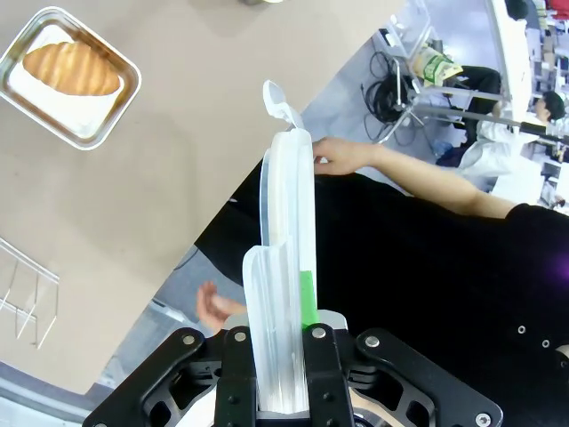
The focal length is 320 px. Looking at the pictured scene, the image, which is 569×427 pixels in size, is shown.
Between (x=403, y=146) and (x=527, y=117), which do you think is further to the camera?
(x=403, y=146)

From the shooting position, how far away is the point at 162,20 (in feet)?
1.264

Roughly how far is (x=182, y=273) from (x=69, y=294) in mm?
1152

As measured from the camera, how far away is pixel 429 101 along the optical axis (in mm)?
2308

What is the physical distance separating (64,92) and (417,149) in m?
2.483

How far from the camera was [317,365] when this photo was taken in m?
0.090

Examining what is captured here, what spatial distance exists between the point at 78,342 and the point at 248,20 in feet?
2.011

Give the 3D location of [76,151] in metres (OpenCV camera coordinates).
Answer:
(-0.289, -0.096, 0.376)

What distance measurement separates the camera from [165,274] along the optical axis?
1.705 feet

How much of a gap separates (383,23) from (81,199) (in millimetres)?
737

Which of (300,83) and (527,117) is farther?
(527,117)

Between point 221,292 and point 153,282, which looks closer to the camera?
point 153,282

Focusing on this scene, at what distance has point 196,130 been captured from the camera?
1.574ft

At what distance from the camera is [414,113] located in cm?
212.9

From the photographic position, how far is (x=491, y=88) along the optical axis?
6.390 ft

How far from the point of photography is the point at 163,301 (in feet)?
4.982

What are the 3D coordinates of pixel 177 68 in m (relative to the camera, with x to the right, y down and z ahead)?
(-0.160, -0.227, 0.428)

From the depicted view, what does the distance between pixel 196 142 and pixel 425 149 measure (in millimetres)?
2406

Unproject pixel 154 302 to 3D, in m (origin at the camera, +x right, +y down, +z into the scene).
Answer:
(-0.636, 0.393, 1.457)

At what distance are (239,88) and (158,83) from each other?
138 millimetres

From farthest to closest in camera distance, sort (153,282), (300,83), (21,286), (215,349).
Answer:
(300,83)
(153,282)
(21,286)
(215,349)

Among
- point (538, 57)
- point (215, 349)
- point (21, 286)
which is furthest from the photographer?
point (538, 57)

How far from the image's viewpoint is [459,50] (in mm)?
2262
